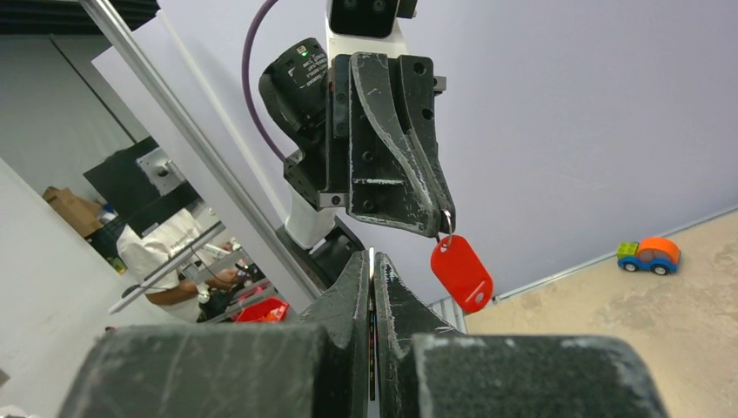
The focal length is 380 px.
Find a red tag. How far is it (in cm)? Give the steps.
Pixel: (459, 270)
Edge pixels: (440, 242), (484, 305)
Apparent size = √((484 − 440)² + (305 − 242)²) = 77 px
Real size ≈ 3.2 cm
Depth = focal length × real size / apparent size = 380 × 3.2 / 77 = 15.8 cm
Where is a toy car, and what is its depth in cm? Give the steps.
Pixel: (654, 254)
Edge pixels: (648, 238), (648, 269)
Apparent size = 269 − 238 = 31 px
Real size ≈ 6.0 cm
Depth = focal length × real size / apparent size = 380 × 6.0 / 31 = 73.5 cm
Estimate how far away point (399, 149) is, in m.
0.196
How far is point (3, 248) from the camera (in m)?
2.092
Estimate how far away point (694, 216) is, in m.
0.807
